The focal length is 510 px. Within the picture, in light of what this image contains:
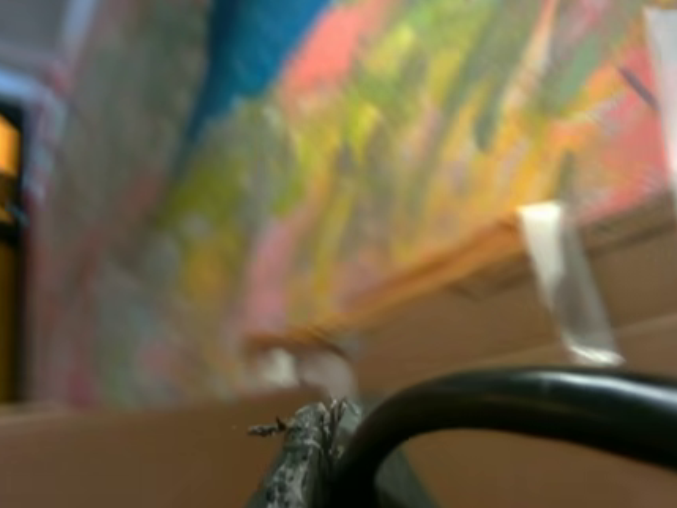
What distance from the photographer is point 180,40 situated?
999 mm

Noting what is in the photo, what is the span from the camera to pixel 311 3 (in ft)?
2.54

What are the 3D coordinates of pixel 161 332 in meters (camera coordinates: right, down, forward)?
(-0.335, 0.148, 0.987)

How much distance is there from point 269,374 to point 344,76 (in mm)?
461

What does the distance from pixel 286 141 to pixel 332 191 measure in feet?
0.43

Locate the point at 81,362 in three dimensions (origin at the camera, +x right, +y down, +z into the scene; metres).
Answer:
(-0.581, 0.244, 1.178)

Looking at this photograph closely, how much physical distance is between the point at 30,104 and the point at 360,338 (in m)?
1.29

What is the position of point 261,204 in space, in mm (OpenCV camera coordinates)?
(-123, -80, 823)

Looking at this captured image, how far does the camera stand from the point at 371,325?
0.68m

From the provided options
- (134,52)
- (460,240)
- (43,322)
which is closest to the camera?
(460,240)

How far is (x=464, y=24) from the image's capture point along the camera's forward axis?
0.60 m

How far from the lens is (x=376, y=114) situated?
0.68 meters

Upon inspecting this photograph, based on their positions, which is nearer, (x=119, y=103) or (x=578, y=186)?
(x=578, y=186)

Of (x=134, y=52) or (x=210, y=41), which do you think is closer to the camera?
(x=210, y=41)

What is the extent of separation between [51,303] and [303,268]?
0.86 meters

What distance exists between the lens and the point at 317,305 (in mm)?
738

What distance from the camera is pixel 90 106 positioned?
1224mm

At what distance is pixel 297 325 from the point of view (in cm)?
76.3

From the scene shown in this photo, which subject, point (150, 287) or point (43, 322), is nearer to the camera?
point (150, 287)

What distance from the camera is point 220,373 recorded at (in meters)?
0.87

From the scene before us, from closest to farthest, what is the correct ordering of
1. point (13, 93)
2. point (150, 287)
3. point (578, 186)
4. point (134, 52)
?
point (578, 186), point (150, 287), point (134, 52), point (13, 93)

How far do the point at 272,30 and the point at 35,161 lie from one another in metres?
0.94

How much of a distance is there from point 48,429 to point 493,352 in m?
0.47
